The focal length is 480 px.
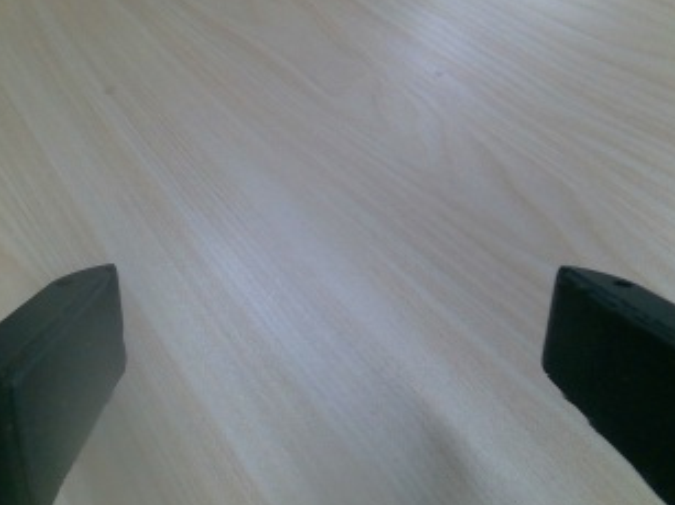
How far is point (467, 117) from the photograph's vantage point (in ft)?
0.716

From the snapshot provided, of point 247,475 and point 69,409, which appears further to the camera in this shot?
point 247,475

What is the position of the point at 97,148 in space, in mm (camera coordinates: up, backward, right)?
(47, -206, -108)

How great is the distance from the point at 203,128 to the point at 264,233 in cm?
6.7

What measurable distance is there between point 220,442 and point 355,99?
15.8cm

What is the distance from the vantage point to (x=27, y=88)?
0.746 feet

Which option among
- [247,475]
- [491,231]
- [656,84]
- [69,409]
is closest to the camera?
[69,409]

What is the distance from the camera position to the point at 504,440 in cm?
14.6

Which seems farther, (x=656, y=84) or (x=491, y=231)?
(x=656, y=84)

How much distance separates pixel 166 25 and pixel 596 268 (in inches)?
9.48

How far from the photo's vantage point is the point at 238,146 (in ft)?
0.681

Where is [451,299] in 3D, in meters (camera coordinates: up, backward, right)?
(-0.016, -0.170, 0.039)

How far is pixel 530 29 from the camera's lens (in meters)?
0.252

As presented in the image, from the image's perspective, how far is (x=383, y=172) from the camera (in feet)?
0.657

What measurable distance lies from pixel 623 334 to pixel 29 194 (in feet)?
0.698

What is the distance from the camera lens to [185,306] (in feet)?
0.545

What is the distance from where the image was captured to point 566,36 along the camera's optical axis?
0.817ft

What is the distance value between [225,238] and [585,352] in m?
0.129

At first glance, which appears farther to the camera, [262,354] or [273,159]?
[273,159]

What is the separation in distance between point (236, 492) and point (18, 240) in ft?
0.431

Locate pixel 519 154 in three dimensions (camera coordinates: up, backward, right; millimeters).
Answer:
(41, -206, 75)

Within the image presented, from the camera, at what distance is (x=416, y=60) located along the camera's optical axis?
23.9 cm

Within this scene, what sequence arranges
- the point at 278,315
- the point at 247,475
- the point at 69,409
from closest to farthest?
the point at 69,409 → the point at 247,475 → the point at 278,315
